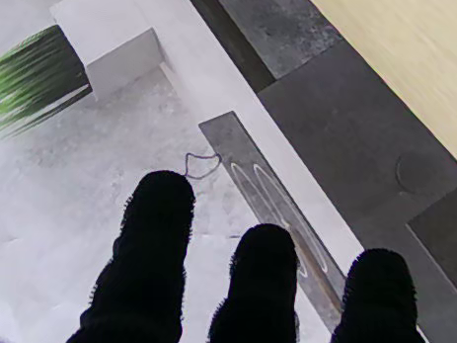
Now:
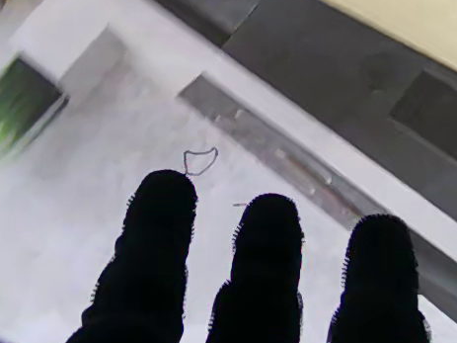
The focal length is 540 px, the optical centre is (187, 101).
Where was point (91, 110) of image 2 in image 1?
[109, 109]
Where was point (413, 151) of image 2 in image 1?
[419, 268]
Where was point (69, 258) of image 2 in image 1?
[40, 252]
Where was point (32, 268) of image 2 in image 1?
[0, 248]
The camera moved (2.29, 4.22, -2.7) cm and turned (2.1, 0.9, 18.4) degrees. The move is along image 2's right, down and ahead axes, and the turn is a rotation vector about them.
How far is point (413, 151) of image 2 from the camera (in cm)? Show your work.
Same point in image 1: (419, 268)
Lens distortion: small
Without the rotation = (419, 268) rotated by (-2.1, -0.9, -18.4) degrees = (455, 207)
Parallax in y = 207 − 151 = 56 px
Pixels from centre = 207 − 101 = 106 px
Depth = (focal length × move down − pixels from centre × move ahead) ÷ parallax = (540 × 4.22 − 106 × (-2.7)) ÷ 56 = (2278.8 − (-286.2)) ÷ 56 = 2565 ÷ 56 = 45.8 cm
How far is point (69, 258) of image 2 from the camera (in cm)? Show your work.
Same point in image 1: (40, 252)
Lens distortion: small
Without the rotation = (40, 252) rotated by (-2.1, -0.9, -18.4) degrees = (88, 315)
Parallax in y = 315 − 258 = 57 px
Pixels from centre = 315 − 101 = 214 px
Depth = (focal length × move down − pixels from centre × move ahead) ÷ parallax = (540 × 4.22 − 214 × (-2.7)) ÷ 57 = (2278.8 − (-577.8)) ÷ 57 = 2856.6 ÷ 57 = 50.1 cm
